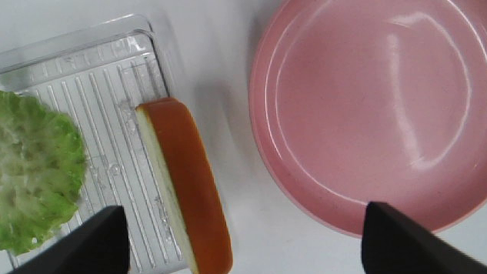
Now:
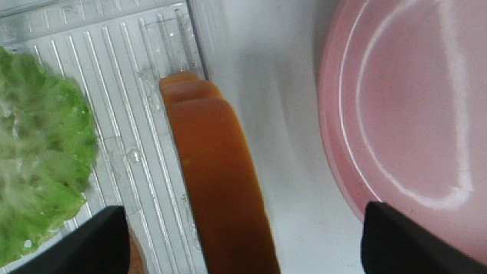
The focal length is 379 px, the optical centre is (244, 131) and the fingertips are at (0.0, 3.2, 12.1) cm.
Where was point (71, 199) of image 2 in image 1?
[66, 207]
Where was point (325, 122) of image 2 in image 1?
[256, 128]
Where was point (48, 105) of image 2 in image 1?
[48, 133]
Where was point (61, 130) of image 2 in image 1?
[57, 152]
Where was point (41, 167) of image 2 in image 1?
[43, 181]
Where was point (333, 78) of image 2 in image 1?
[260, 94]
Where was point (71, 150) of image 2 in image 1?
[65, 167]
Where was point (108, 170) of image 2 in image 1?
[95, 182]
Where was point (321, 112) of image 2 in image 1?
[252, 121]
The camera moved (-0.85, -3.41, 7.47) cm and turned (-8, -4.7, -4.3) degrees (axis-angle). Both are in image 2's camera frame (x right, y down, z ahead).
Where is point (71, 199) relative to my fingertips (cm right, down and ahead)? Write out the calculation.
Match in image 1: (66, 207)
Lens distortion: small
With the camera's turn undone = (66, 207) rotated by (8, 4.7, 4.3) degrees = (102, 140)
Parallax in y = 140 - 199 = -59 px
Pixels from centre = 140 - 131 = 9 px
Depth = (focal length × move down - pixels from centre × move ahead) / parallax = (379 × (-3.41) - 9 × 7.47) / (-59) = (-1292.39 - 67.23) / (-59) = -1359.62 / (-59) = 23.0 cm
Right of the camera ≈ -10.4 cm
Down from the camera ≈ 4.1 cm
From the fingertips = (right, down, depth) - fingertips = (-10.4, 4.1, 23.0) - (0.0, 3.2, 12.1) = (-10.4, 0.9, 10.9) cm
Between the fingers? no
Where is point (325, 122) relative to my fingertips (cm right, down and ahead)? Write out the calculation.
Match in image 1: (256, 128)
Lens distortion: small
With the camera's turn undone = (256, 128) rotated by (8, 4.7, 4.3) degrees = (290, 77)
Parallax in y = 77 - 122 = -45 px
Pixels from centre = 77 - 131 = -54 px
Depth = (focal length × move down - pixels from centre × move ahead) / parallax = (379 × (-3.41) - (-54) × 7.47) / (-45) = (-1292.39 - (-403.38)) / (-45) = -889.01 / (-45) = 19.8 cm
Right of the camera = (x - centre x) × depth / focal length = (325 - 244) × 19.8 / 379 = 4.2 cm
Down from the camera = (y - centre y) × depth / focal length = (122 - 131) × 19.8 / 379 = -0.5 cm
From the fingertips = (right, down, depth) - fingertips = (4.2, -0.5, 19.8) - (0.0, 3.2, 12.1) = (4.2, -3.7, 7.7) cm
Between the fingers? no
